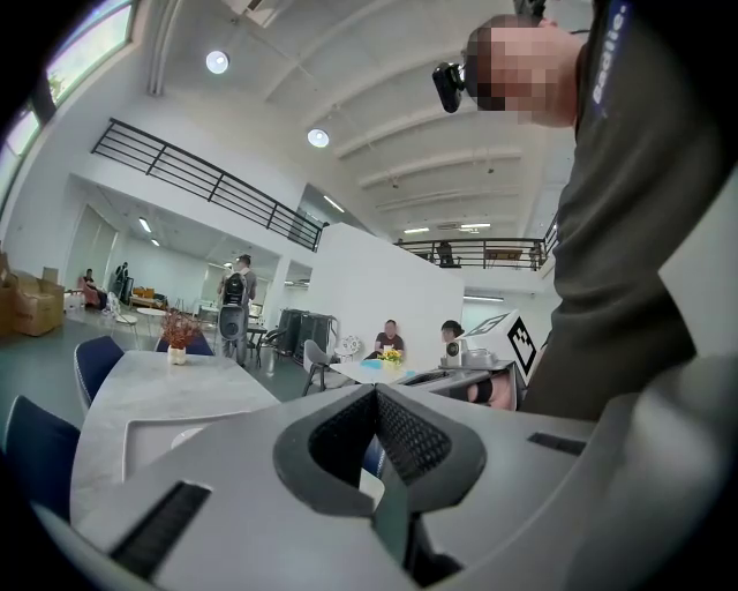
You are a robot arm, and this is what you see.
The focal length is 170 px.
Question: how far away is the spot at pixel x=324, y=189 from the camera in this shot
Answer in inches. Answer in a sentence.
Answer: From where the picture was taken, the spot at pixel x=324, y=189 is about 192.3 inches away.

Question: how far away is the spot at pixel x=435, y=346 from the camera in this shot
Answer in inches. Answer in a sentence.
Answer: From where the picture was taken, the spot at pixel x=435, y=346 is about 103.7 inches away.

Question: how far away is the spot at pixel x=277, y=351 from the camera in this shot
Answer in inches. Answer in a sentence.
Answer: From where the picture was taken, the spot at pixel x=277, y=351 is about 130.0 inches away.

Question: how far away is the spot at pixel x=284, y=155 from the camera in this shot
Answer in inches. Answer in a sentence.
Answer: From where the picture was taken, the spot at pixel x=284, y=155 is about 141.3 inches away.

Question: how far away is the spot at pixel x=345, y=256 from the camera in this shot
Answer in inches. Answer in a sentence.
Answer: From where the picture was taken, the spot at pixel x=345, y=256 is about 164.2 inches away.

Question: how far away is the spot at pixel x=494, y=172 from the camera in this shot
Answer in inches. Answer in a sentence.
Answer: From where the picture was taken, the spot at pixel x=494, y=172 is about 157.4 inches away.

